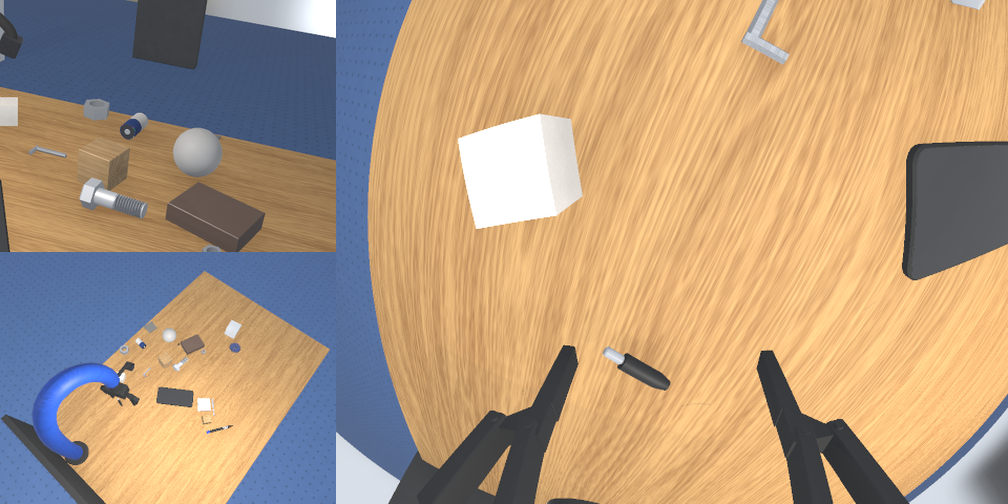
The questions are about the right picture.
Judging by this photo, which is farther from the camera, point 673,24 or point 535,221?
point 535,221

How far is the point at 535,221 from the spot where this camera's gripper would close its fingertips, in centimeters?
9.1

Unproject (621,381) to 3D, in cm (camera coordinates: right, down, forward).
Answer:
(-2.8, 7.3, 16.2)

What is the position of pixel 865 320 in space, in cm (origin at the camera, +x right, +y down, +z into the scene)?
(11.3, 4.0, 15.2)

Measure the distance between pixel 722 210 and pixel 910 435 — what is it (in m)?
0.324

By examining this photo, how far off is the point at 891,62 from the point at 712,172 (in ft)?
0.356

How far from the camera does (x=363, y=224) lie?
32.27 inches

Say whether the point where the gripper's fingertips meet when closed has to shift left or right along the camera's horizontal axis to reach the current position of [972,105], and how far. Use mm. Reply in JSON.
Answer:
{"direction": "right", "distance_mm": 180}

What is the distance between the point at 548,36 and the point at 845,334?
0.697 ft

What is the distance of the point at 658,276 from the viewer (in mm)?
138

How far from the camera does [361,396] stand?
4.147ft

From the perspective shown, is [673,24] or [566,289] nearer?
[673,24]

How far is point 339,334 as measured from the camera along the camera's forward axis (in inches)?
41.20

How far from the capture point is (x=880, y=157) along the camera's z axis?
0.389 ft

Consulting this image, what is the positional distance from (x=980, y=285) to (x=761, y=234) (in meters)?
0.201

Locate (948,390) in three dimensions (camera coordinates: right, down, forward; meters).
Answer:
(0.272, 0.136, 0.191)

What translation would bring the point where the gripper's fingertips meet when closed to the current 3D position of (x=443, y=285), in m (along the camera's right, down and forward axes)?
(-0.127, -0.034, -0.006)

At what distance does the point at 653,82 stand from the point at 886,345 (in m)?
0.202

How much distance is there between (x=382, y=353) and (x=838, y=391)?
197.0 centimetres

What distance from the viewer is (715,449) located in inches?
7.46

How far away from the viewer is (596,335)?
0.491ft

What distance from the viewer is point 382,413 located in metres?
1.309

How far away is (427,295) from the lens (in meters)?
0.141
